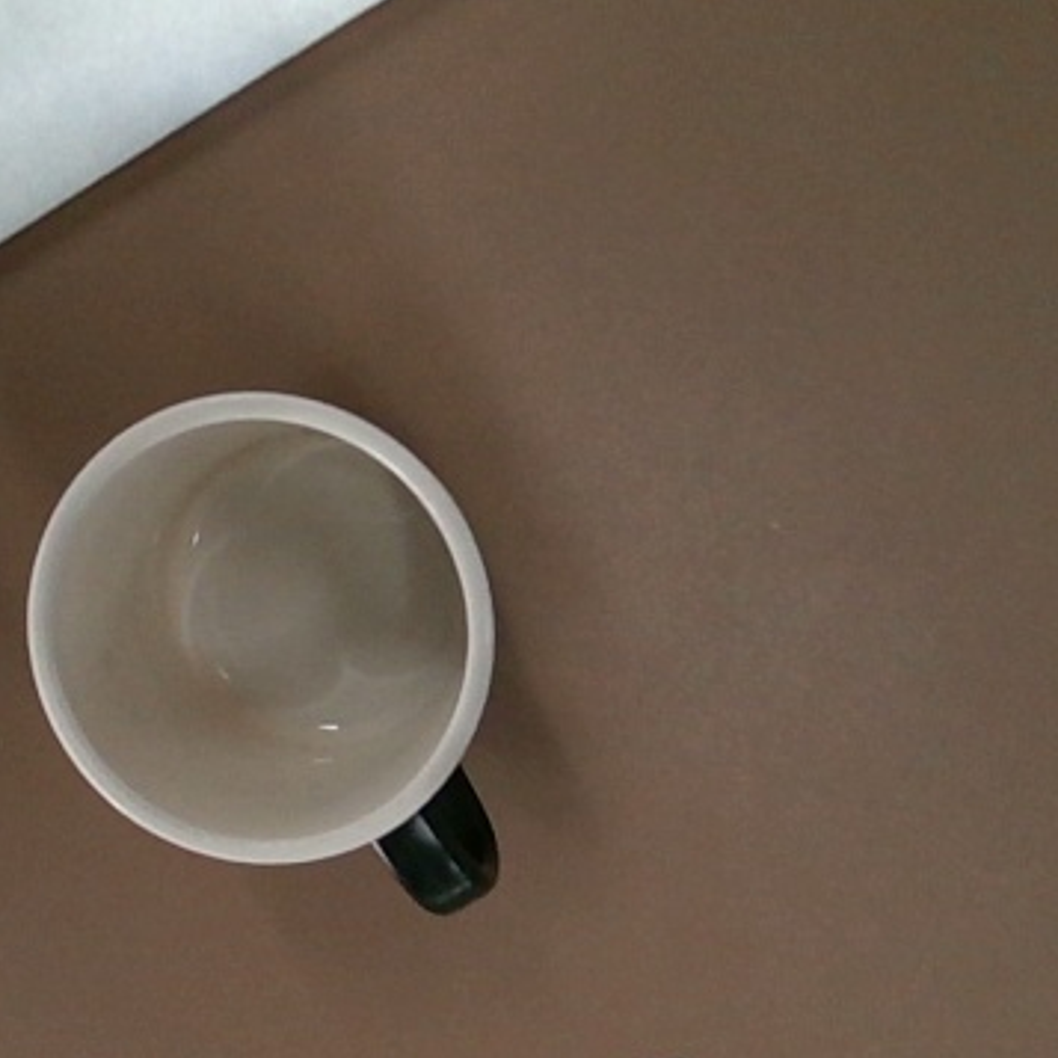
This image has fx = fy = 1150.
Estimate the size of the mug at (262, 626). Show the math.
Physical size: about 10.1 cm
Opposite edges: (262, 392), (262, 863)
Size in the image = 863 - 392 = 471 px
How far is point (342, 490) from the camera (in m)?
0.311
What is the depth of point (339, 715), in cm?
31.7
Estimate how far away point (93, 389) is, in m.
0.313
